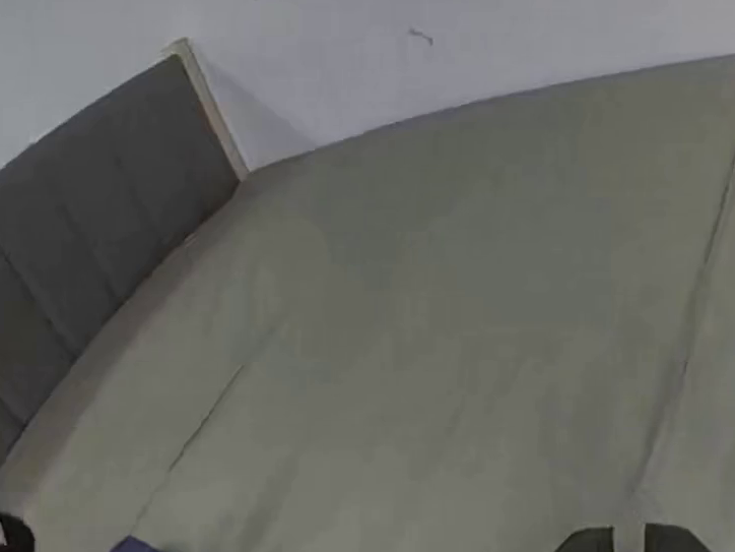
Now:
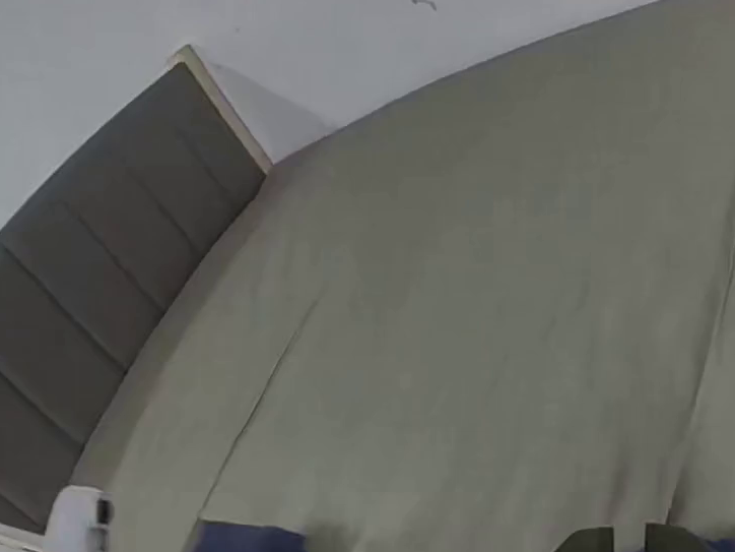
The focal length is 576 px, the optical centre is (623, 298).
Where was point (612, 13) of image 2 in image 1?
[602, 74]
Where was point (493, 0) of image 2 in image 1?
[489, 44]
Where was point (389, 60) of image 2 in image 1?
[379, 87]
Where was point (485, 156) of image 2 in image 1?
[463, 199]
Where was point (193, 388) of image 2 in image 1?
[145, 386]
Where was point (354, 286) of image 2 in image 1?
[319, 310]
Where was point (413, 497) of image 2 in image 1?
[360, 528]
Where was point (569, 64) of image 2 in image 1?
[554, 119]
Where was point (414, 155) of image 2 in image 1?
[392, 187]
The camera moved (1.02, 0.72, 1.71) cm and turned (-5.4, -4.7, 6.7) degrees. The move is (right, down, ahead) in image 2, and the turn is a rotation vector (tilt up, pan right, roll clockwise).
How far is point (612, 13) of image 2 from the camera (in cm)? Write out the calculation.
Match in image 1: (602, 74)
Lens distortion: too large to triangulate
Depth ~ 102.6 cm
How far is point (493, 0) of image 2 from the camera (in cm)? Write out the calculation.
Match in image 1: (489, 44)
Lens distortion: too large to triangulate
Depth ~ 101.0 cm
